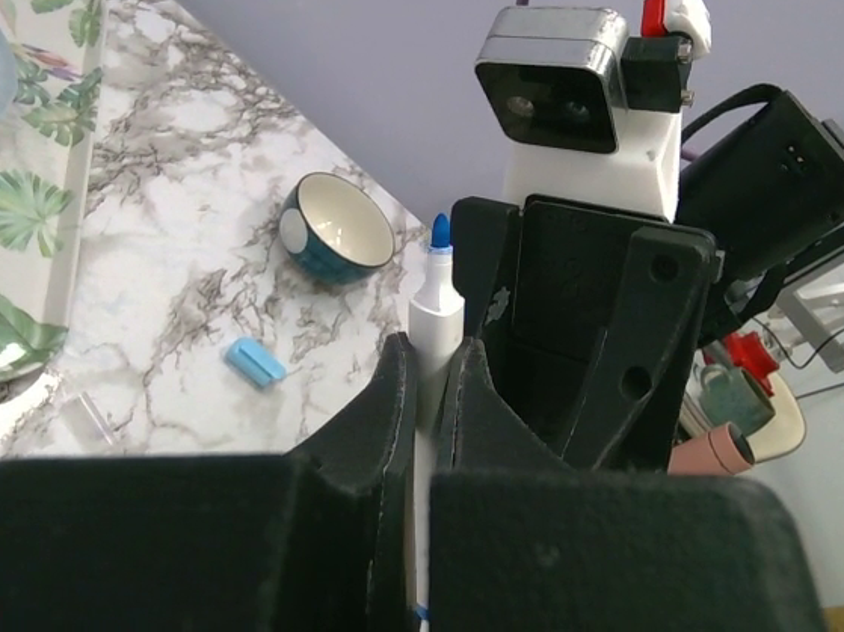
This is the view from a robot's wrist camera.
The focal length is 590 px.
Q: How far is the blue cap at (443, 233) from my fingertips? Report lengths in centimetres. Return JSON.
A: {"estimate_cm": 3.6}
